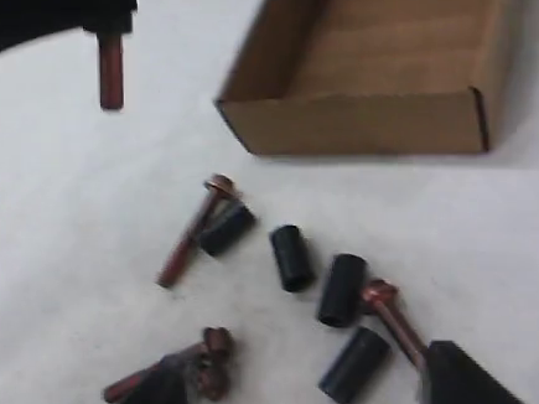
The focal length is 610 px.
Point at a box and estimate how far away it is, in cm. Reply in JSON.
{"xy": [377, 53], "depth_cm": 38.0}
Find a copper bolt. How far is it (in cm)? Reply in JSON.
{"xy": [109, 43], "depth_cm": 24.0}
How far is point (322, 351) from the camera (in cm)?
29.0
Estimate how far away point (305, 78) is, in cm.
39.3
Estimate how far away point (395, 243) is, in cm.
30.8
